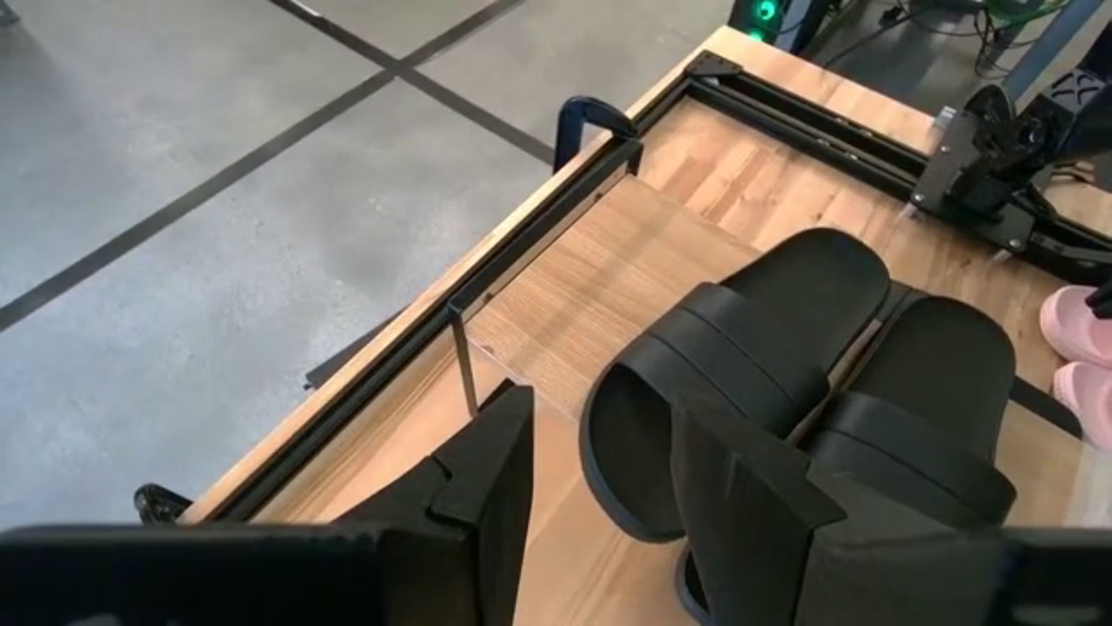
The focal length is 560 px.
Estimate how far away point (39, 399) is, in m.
1.381
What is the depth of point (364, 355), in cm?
50.7
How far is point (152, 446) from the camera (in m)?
1.338
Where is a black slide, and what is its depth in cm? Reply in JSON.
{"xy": [754, 336], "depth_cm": 31.0}
